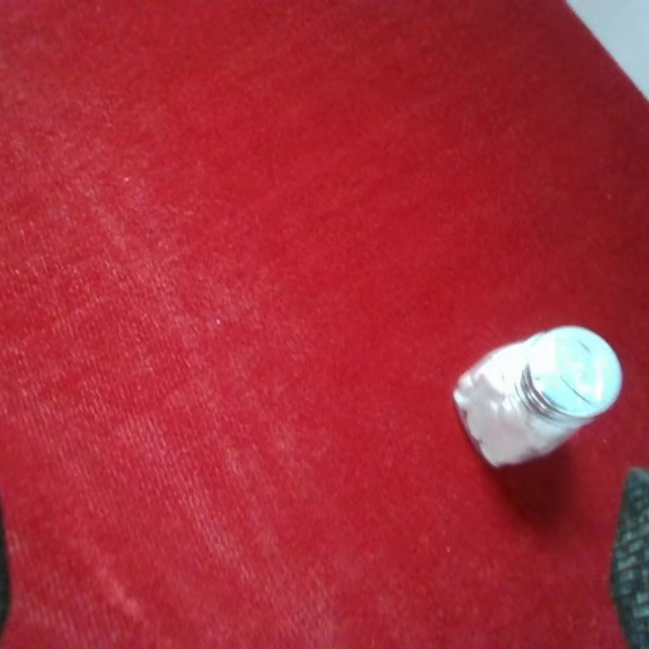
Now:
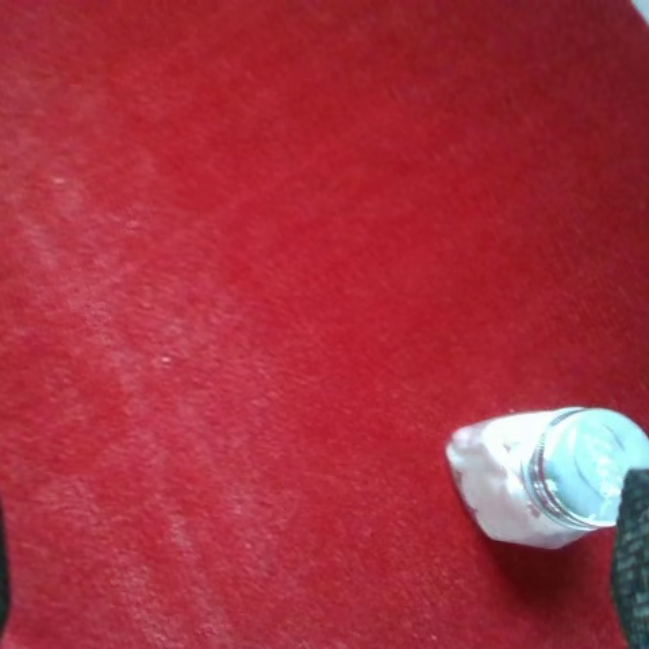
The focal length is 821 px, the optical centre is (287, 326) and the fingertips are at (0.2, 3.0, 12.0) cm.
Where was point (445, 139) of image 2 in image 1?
[443, 145]
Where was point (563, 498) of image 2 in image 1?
[549, 396]
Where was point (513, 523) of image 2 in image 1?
[510, 439]
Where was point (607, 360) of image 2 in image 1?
[585, 321]
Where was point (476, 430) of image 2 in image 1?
[477, 369]
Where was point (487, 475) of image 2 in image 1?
[487, 400]
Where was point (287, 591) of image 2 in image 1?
[324, 511]
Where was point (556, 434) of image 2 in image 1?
[540, 349]
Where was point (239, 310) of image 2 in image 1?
[278, 282]
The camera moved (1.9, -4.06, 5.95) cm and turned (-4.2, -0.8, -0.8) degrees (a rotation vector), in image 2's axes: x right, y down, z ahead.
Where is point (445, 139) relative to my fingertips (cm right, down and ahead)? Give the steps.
In image 1: (443, 145)
Lens distortion: small
With the camera's turn undone = (443, 145) rotated by (4.2, 0.8, 0.8) degrees = (461, 82)
Shift in y = 82 - 139 = -57 px
Pixels from centre = 82 - 326 = -244 px
Depth = (focal length · move down - pixels from centre · move ahead) / shift = (821 · (-4.06) - (-244) · 5.95) / (-57) = (-3333.26 - (-1451.8)) / (-57) = -1881.46 / (-57) = 33.0 cm
Right of the camera = (x - centre x) · depth / focal length = (445 - 287) · 33.0 / 821 = 6.4 cm
Down from the camera = (y - centre y) · depth / focal length = (139 - 326) · 33.0 / 821 = -7.5 cm
Offset = (right, down, depth) - fingertips = (6.4, -7.5, 33.0) - (0.2, 3.0, 12.0) = (6.2, -10.5, 21.0) cm
If I closed now, would that point be between the fingertips? no
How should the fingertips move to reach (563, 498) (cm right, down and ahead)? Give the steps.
In image 1: (549, 396)
Lens distortion: small
With the camera's turn undone = (549, 396) rotated by (4.2, 0.8, 0.8) degrees = (560, 340)
Shift in y = 340 - 498 = -158 px
Pixels from centre = 340 - 326 = 14 px
Depth = (focal length · move down - pixels from centre · move ahead) / shift = (821 · (-4.06) - 14 · 5.95) / (-158) = (-3333.26 - 83.3) / (-158) = -3416.56 / (-158) = 21.6 cm
Right of the camera = (x - centre x) · depth / focal length = (563 - 287) · 21.6 / 821 = 7.3 cm
Down from the camera = (y - centre y) · depth / focal length = (498 - 326) · 21.6 / 821 = 4.5 cm
Offset = (right, down, depth) - fingertips = (7.3, 4.5, 21.6) - (0.2, 3.0, 12.0) = (7.1, 1.5, 9.6) cm
If I closed now, would that point be between the fingertips? no
